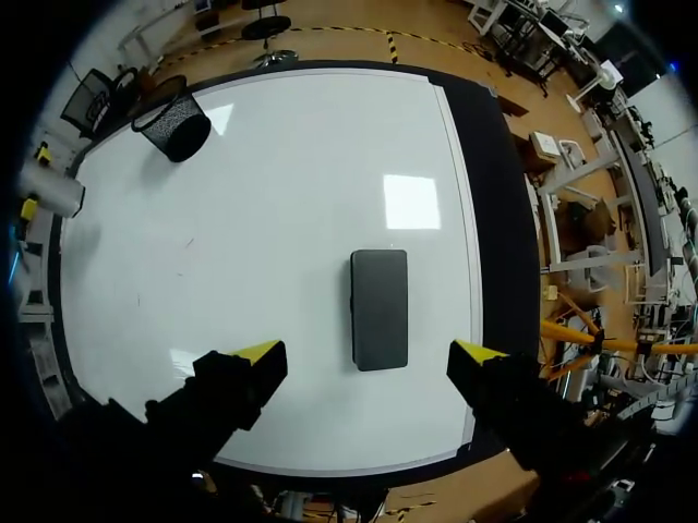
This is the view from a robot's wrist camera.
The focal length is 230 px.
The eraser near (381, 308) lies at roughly 0.190 metres from the camera.
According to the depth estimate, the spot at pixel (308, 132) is 0.244 metres from the camera.
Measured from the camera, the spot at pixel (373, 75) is 0.267 metres away.
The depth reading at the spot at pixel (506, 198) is 0.268 metres.
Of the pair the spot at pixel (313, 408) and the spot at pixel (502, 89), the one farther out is the spot at pixel (502, 89).
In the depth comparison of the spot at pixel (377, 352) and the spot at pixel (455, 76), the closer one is the spot at pixel (377, 352).
